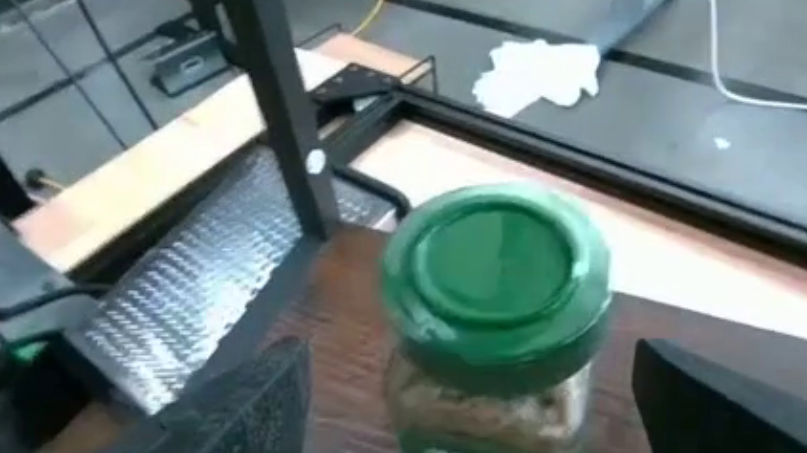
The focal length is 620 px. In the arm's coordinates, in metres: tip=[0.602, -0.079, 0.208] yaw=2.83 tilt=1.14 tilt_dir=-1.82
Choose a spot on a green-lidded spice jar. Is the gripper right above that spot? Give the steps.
Green-lidded spice jar: at (492, 369)
Going straight down, the gripper lands at: (476, 364)
Gap right in the image ~ 0.003 m
Gap up in the image ~ -0.002 m
Image right, in the arm's axes = (cos(yaw), sin(yaw)) = (cos(2.83), sin(2.83)) = (-0.952, 0.307)
Image up, in the arm's axes = (-sin(yaw), cos(yaw)) = (-0.307, -0.952)
Move = gap right * image right + gap up * image up = 0.003 * (-0.952, 0.307) + (-0.002) * (-0.307, -0.952) = (-0.002, 0.003) m
Goal = tip + move = (0.602, -0.079) + (-0.002, 0.003) = (0.600, -0.076) m
Distance to move = sqrt((-0.002)**2 + 0.003**2) = 0.004 m
Lined up (within 0.02 m)? 0.004 < 0.02, so yes
